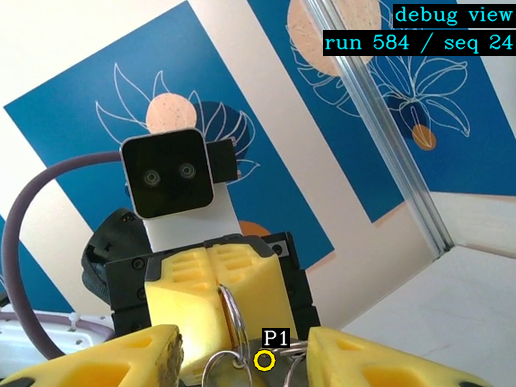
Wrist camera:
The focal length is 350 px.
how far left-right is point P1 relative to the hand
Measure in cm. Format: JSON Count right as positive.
{"right_cm": 0.6}
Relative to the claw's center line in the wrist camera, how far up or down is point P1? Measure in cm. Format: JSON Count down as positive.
{"down_cm": 1.7}
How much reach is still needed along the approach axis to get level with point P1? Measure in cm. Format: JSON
{"answer_cm": 0.8}
